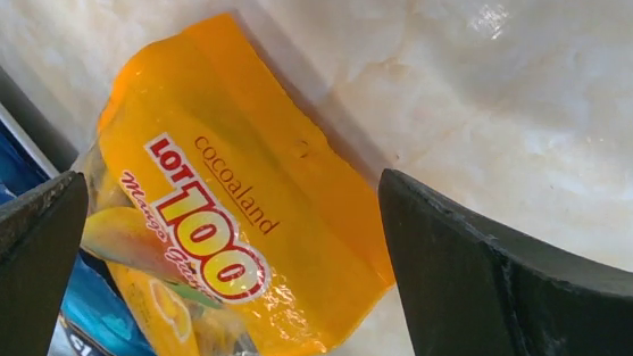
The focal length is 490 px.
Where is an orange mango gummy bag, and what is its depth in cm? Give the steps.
Position in the image: (233, 225)
Endpoints: (124, 67), (320, 353)
Size in the image = √((320 - 124)² + (353 - 67)²) = 347 px
Real size ≈ 12.8 cm
Distance = focal length × real size / size in the image = 490 × 12.8 / 347 = 18.1 cm
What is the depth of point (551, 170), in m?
0.166
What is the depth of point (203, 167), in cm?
18.4
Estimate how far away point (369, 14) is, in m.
0.183
